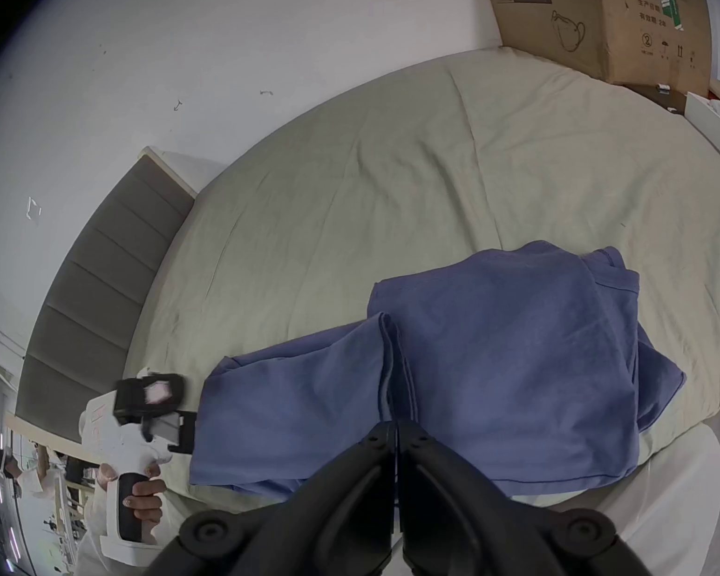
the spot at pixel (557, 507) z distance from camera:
10cm.
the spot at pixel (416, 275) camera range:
23cm.
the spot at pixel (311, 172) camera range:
49cm.
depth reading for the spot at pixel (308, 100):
88cm.
